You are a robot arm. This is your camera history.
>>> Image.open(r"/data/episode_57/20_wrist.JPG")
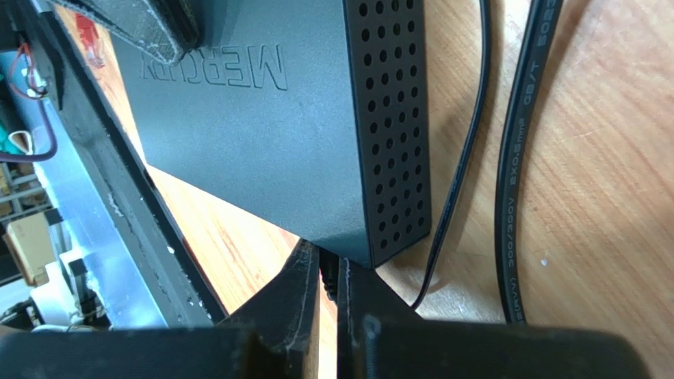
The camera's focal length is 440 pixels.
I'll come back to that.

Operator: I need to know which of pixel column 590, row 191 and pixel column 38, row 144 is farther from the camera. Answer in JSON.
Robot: {"result": "pixel column 38, row 144"}
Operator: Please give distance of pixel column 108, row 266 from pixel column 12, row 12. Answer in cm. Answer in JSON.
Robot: {"result_cm": 31.8}
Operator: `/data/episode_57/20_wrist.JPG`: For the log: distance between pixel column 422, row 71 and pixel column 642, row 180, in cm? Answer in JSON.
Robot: {"result_cm": 5.2}
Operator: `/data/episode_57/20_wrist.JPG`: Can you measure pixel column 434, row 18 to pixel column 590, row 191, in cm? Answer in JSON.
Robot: {"result_cm": 5.1}
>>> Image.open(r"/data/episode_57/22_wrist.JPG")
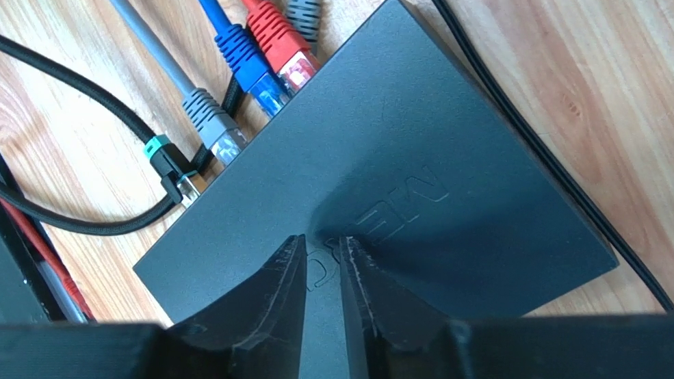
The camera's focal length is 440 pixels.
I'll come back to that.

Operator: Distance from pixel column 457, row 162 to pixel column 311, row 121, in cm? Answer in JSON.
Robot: {"result_cm": 4.8}
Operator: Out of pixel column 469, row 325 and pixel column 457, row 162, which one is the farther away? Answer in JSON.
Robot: {"result": "pixel column 457, row 162"}
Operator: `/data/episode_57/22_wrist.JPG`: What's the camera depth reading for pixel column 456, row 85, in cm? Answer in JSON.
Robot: {"result_cm": 12.5}
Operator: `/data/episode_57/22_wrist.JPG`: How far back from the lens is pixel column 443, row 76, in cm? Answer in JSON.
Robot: {"result_cm": 12.6}
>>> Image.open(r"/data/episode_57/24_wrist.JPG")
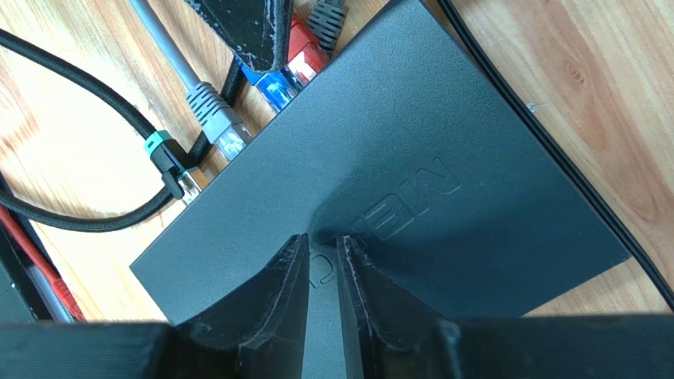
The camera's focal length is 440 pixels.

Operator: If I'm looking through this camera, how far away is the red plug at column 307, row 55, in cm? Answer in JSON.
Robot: {"result_cm": 15.1}
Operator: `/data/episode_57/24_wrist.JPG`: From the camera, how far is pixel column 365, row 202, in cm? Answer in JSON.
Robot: {"result_cm": 14.4}
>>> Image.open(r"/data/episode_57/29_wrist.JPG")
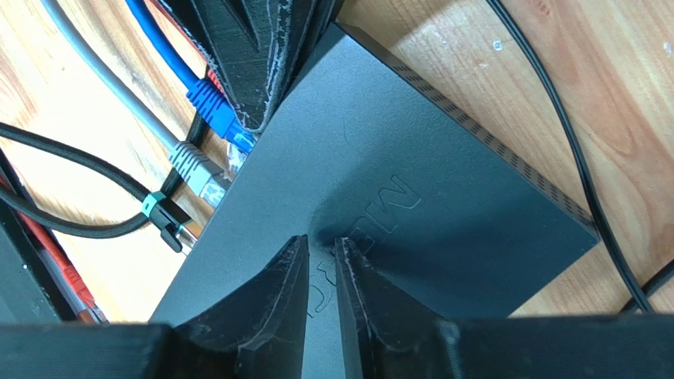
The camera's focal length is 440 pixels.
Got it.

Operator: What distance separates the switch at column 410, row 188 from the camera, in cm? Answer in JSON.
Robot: {"result_cm": 13.7}
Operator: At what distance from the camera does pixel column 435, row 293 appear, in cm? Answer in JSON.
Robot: {"result_cm": 14.3}
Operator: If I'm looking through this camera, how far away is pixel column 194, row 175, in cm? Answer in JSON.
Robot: {"result_cm": 17.9}
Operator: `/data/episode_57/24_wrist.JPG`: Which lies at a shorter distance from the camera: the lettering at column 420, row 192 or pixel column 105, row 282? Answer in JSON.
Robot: {"result": "lettering at column 420, row 192"}
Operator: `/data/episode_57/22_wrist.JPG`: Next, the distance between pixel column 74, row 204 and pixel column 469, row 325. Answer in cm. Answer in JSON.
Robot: {"result_cm": 25.6}
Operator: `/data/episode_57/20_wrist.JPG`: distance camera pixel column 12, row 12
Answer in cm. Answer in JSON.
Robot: {"result_cm": 40.4}
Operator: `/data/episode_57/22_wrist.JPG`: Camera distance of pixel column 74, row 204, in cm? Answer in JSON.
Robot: {"result_cm": 23.8}
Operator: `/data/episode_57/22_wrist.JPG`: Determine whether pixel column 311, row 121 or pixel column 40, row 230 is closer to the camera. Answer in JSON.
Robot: {"result": "pixel column 311, row 121"}
